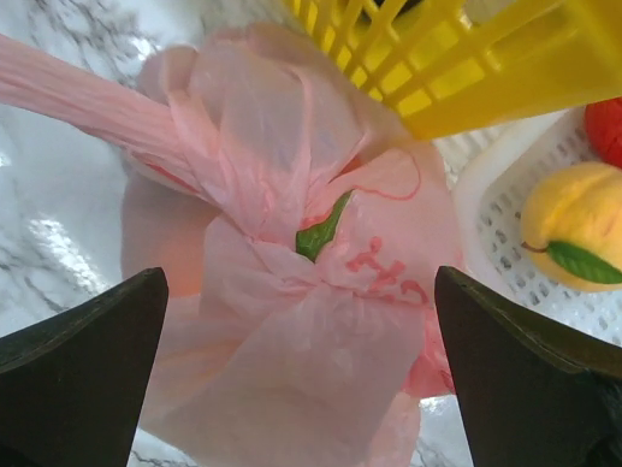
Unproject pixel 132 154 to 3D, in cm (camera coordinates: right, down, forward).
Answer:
(-6.0, -2.6, 15.7)

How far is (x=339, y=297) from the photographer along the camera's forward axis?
0.494 ft

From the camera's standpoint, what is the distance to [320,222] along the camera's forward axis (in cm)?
15.0

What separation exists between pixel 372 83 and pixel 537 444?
20.6 cm

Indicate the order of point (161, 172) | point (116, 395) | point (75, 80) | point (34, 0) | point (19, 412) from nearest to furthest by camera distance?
point (19, 412), point (116, 395), point (75, 80), point (161, 172), point (34, 0)

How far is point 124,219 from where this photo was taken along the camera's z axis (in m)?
0.286

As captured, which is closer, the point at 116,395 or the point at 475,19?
the point at 116,395

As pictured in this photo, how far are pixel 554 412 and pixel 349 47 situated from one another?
21.5 cm

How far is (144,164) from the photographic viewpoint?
0.163 m

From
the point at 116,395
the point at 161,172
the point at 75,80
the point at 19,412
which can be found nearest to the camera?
the point at 19,412

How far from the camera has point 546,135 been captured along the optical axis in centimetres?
32.4

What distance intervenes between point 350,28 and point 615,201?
0.168 metres

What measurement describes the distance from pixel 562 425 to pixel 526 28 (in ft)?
0.355

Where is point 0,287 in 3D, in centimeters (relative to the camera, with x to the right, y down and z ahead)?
(-18.4, 3.2, 28.0)

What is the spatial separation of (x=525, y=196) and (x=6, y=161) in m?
0.334

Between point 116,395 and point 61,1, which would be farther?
point 61,1

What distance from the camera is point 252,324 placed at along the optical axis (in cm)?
16.0

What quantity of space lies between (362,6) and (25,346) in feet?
0.596

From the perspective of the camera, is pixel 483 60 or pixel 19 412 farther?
pixel 483 60

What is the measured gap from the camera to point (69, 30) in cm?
28.9

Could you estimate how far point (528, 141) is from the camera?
217 millimetres

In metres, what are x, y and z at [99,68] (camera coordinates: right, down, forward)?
(-0.132, -0.103, 0.291)

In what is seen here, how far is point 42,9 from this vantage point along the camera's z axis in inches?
11.31
